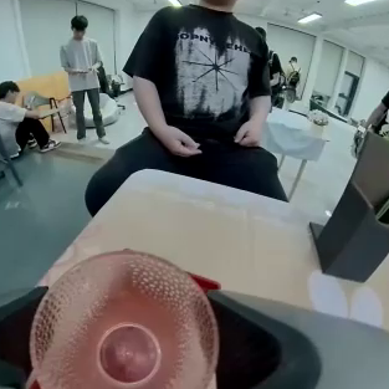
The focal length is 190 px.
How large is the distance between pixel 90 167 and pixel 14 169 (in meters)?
0.66

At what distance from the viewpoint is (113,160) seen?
20.63 inches

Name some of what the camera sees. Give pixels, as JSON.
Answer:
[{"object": "pink dimpled glass cup", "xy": [126, 332]}]

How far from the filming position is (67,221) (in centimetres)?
96.8

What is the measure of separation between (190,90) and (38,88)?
2.75 meters

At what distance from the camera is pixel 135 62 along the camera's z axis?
1.751 feet

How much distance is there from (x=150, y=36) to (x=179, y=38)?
3.85 inches

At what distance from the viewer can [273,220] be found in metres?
0.28

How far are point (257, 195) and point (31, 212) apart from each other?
1326 millimetres

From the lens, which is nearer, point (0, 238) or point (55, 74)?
point (0, 238)

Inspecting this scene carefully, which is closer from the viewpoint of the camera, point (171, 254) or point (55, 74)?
point (171, 254)

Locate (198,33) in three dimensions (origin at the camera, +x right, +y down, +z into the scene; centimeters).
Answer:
(4.8, -50.1, 50.1)

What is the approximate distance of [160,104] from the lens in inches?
23.18

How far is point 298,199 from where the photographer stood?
2.03m

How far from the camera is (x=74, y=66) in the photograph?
4.842 feet

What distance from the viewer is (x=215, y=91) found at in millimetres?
567

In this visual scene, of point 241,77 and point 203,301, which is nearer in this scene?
point 203,301

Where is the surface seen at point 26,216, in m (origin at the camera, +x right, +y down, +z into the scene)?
(-1.072, 0.155, 0.891)
